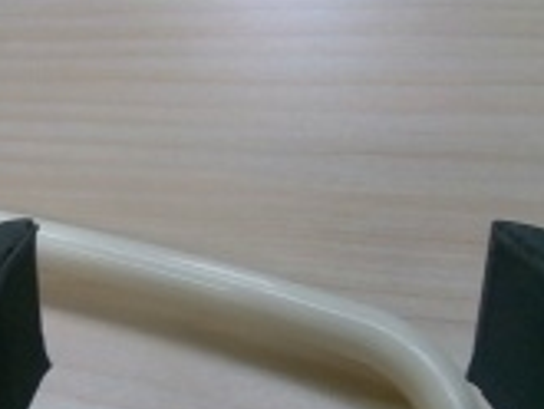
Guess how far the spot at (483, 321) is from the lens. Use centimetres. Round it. 11 centimetres.
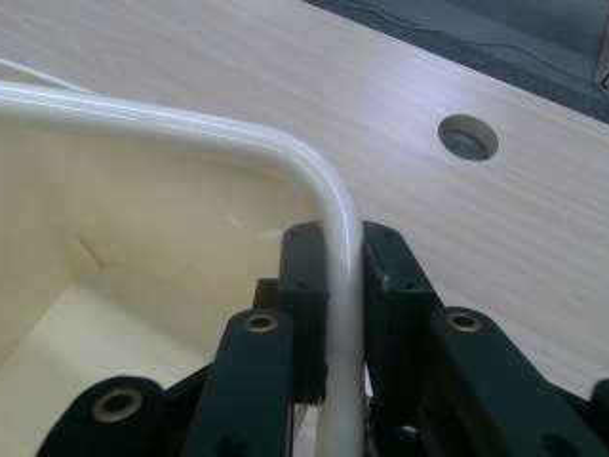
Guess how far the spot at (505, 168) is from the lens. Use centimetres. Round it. 32 centimetres.
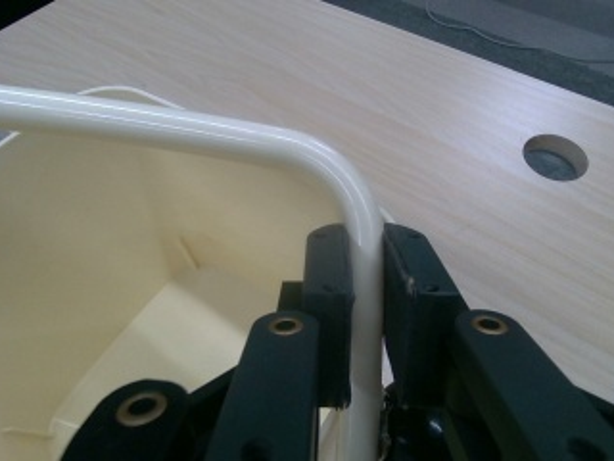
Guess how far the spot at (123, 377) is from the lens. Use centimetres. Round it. 25 centimetres.
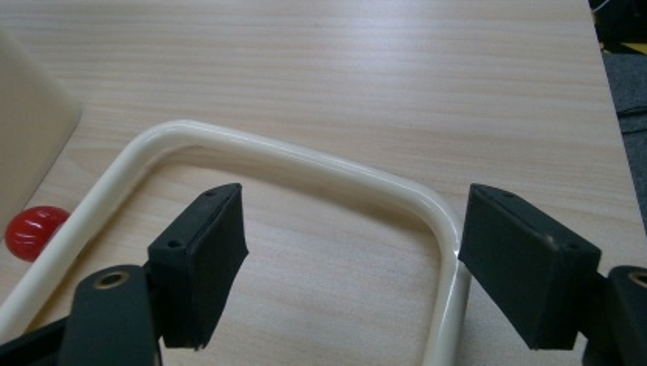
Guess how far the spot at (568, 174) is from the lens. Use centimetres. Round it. 14 centimetres.
